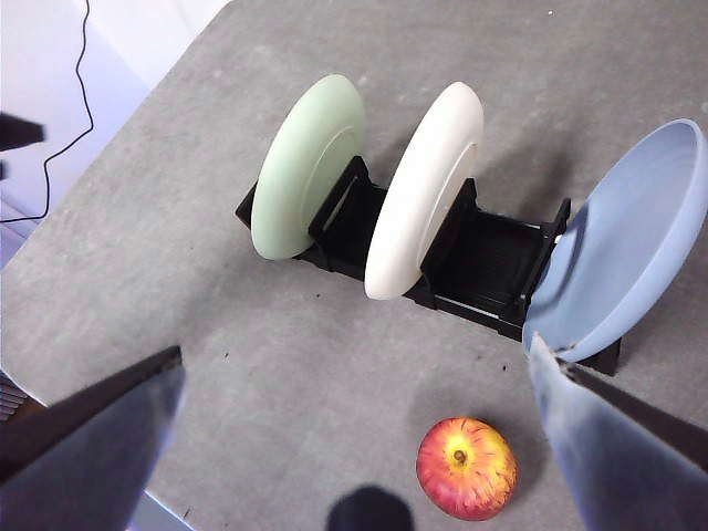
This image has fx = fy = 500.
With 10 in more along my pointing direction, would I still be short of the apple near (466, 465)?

no

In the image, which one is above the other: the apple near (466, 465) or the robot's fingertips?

the robot's fingertips

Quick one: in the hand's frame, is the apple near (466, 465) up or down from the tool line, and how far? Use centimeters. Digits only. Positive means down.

19.4

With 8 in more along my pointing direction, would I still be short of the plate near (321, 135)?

yes

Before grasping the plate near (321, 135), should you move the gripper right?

no

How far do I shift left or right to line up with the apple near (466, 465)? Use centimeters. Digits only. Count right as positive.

7.5

